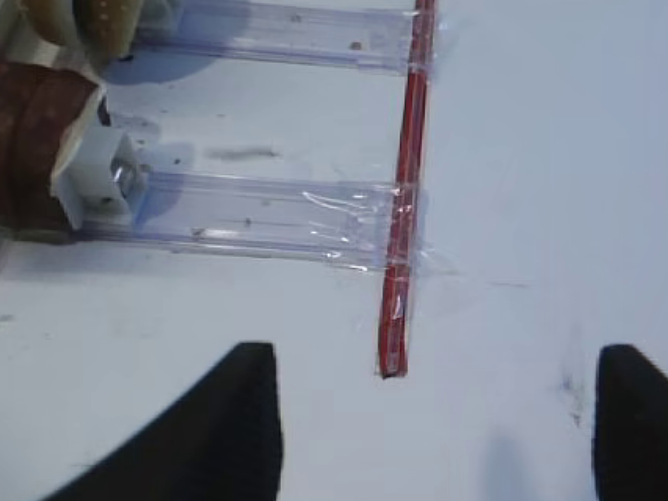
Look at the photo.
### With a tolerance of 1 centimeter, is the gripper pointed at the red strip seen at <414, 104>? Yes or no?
no

